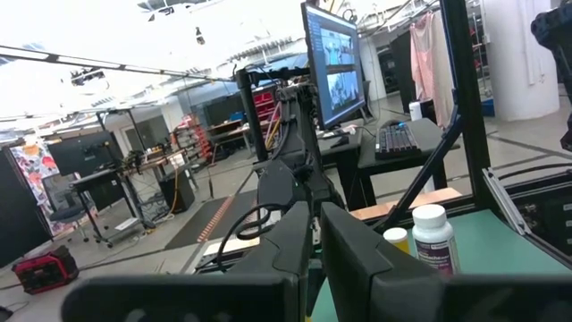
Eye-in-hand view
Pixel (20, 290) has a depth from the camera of 316.0 cm.
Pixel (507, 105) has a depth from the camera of 363.4 cm.
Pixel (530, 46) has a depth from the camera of 329.8 cm.
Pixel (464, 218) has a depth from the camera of 64.7 cm.
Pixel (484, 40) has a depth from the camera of 359.6 cm.
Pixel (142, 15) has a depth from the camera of 403.3 cm.
